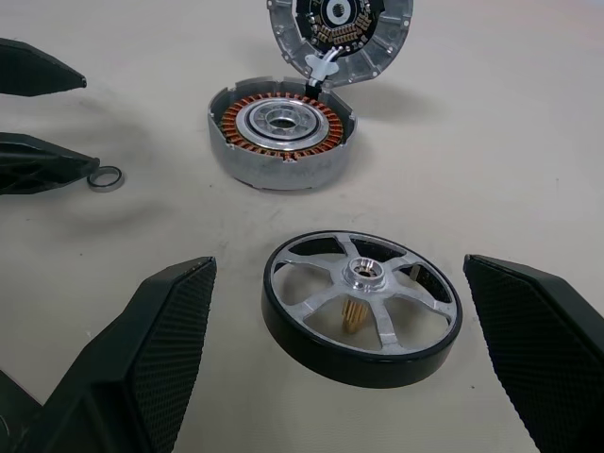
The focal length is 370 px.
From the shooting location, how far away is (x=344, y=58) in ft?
0.807

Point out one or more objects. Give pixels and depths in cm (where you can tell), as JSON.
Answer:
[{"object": "spoked rotor", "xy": [363, 308]}, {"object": "lid", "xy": [340, 37], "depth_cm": 24.1}]

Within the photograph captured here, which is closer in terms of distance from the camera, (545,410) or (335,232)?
(545,410)

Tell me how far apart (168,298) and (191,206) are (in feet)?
0.481

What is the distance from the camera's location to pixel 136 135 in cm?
25.0

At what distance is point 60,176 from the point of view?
0.188 metres

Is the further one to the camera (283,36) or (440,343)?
(283,36)

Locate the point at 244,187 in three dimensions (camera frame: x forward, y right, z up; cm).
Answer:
(22.7, -3.2, 2.5)

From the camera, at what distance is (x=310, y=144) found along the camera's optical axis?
0.223m

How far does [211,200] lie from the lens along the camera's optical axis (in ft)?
0.711

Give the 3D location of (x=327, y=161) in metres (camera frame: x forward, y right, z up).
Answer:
(0.219, 0.017, 0.039)

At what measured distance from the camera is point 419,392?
15.0cm

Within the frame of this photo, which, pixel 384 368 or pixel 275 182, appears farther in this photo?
pixel 275 182

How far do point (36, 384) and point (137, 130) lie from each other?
0.553 feet

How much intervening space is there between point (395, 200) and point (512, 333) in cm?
15.6

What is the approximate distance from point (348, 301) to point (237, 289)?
0.174 feet

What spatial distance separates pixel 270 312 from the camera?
0.480 ft

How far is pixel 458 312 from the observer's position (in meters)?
0.151
